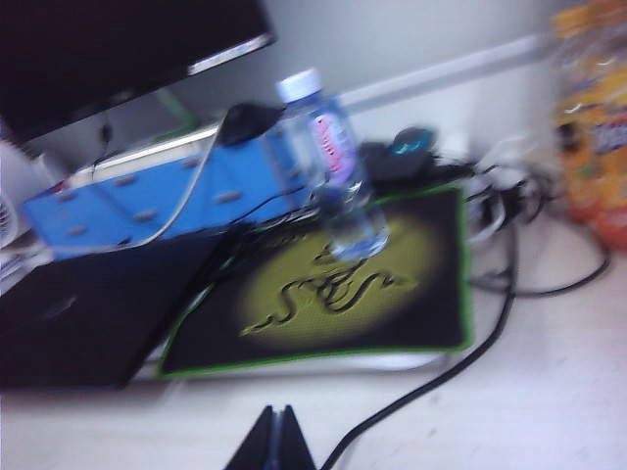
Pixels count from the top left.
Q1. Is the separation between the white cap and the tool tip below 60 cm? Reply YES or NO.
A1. YES

